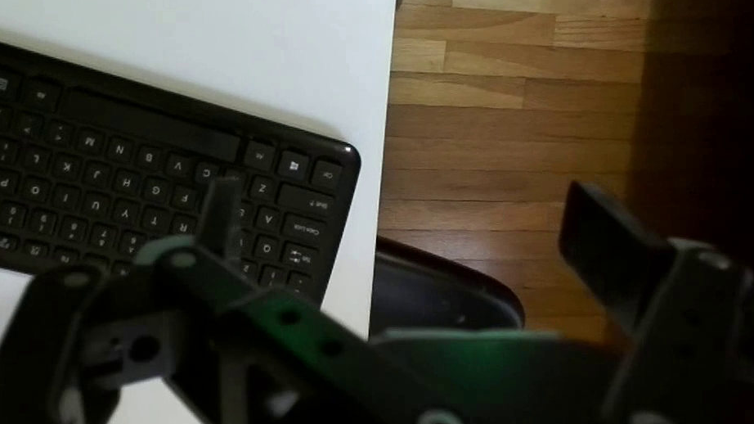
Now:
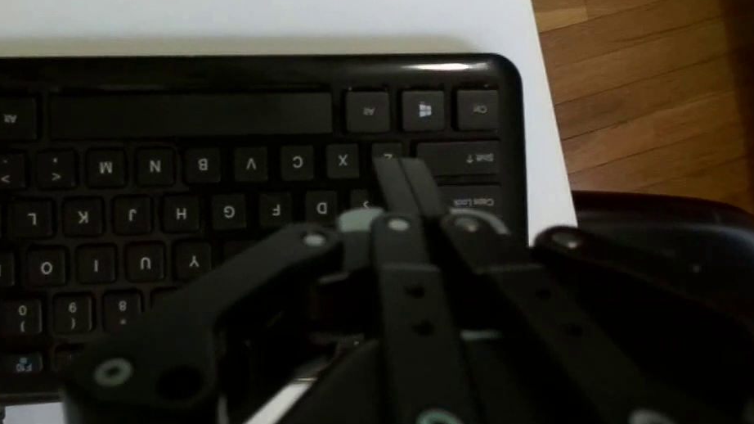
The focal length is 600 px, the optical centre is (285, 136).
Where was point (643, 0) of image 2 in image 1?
[572, 107]
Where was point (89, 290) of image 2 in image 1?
[56, 211]
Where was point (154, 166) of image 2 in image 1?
[119, 149]
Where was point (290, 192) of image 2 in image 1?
[196, 190]
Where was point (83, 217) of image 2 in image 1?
[66, 167]
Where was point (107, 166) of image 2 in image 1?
[91, 141]
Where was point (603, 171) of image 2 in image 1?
[494, 236]
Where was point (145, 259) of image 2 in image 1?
[96, 203]
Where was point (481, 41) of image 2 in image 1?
[347, 133]
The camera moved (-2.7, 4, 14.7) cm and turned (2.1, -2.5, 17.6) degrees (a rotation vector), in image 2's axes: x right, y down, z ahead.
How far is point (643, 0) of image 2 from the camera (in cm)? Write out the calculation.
In image 1: (572, 107)
Lens distortion: small
With the camera's turn undone = (572, 107) rotated by (-2.1, 2.5, -17.6) degrees = (584, 37)
Parallax in x = 584 - 643 = -59 px
Pixels from centre = 584 - 285 = 299 px
Depth = (focal length * move right - pixels from centre * move ahead) / parallax = (600 * (-2.7) - 299 * 14.7) / (-59) = (-1620 - 4395.3) / (-59) = -6015.3 / (-59) = 102.0 cm
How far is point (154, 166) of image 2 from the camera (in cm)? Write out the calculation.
In image 1: (119, 149)
Lens distortion: small
With the camera's turn undone = (119, 149) rotated by (-2.1, 2.5, -17.6) degrees = (161, 216)
Parallax in y = 216 - 166 = 50 px
Pixels from centre = 216 - 136 = 80 px
Depth = (focal length * move down - pixels from centre * move ahead) / parallax = (600 * 4 - 80 * 14.7) / 50 = (2400 - 1176) / 50 = 1224 / 50 = 24.5 cm
